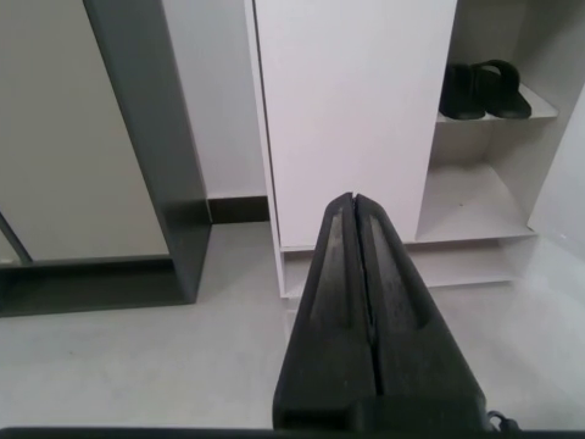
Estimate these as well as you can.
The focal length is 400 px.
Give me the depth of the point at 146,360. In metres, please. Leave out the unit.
0.721
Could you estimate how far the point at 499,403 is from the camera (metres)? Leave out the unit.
0.619
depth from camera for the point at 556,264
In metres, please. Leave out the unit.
0.784
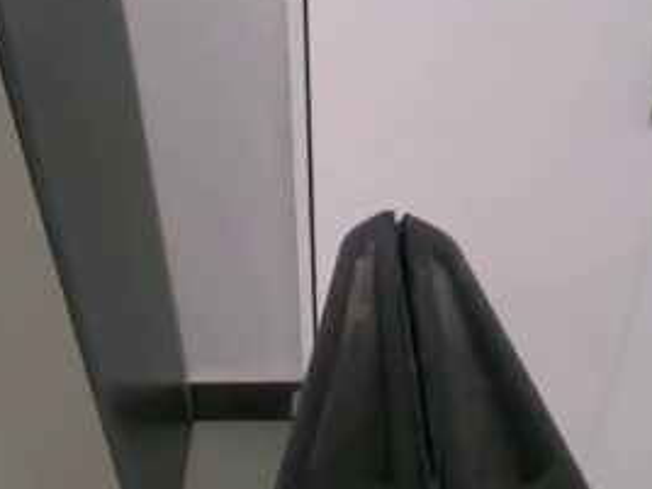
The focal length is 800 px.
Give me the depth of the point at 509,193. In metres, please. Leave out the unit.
0.550
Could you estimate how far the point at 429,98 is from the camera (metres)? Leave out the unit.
0.508
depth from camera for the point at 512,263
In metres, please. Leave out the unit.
0.587
